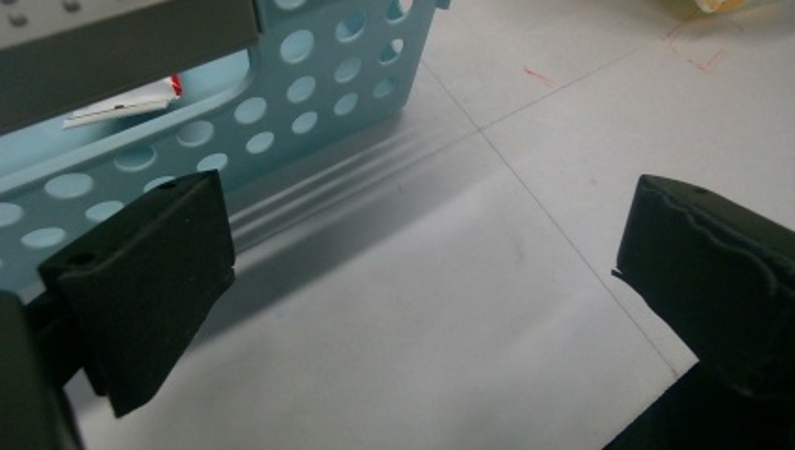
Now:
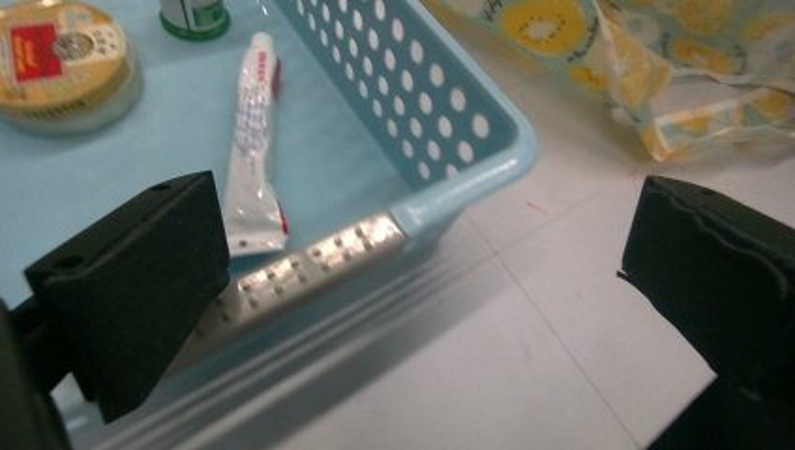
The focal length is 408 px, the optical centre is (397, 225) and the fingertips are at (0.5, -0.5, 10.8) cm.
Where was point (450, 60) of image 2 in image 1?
out of view
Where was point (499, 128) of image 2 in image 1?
out of view
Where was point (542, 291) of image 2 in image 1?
[543, 176]
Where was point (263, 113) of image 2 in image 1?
out of view
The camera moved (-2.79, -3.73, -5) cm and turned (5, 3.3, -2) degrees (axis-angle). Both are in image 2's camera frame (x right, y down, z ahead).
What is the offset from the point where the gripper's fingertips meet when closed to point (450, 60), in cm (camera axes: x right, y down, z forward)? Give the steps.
Match in image 1: out of view, so can't triangulate
Depth by eye ~ 15.7 cm
Right of the camera = (x - centre x) * depth / focal length = (450 - 397) * 15.7 / 408 = 2.0 cm
Down from the camera = (y - centre y) * depth / focal length = (60 - 225) * 15.7 / 408 = -6.3 cm
Offset = (right, down, depth) - fingertips = (2.0, -6.3, 15.7) - (0.5, -0.5, 10.8) = (1.5, -5.8, 4.9) cm
Would closing now pinch that exact spot? no
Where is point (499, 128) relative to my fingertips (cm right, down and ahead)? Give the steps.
Match in image 1: out of view, so can't triangulate
Depth by eye ~ 15.0 cm
Right of the camera = (x - centre x) * depth / focal length = (499 - 397) * 15.0 / 408 = 3.8 cm
Down from the camera = (y - centre y) * depth / focal length = (128 - 225) * 15.0 / 408 = -3.6 cm
Offset = (right, down, depth) - fingertips = (3.8, -3.6, 15.0) - (0.5, -0.5, 10.8) = (3.3, -3.1, 4.2) cm
Would closing now pinch that exact spot? no
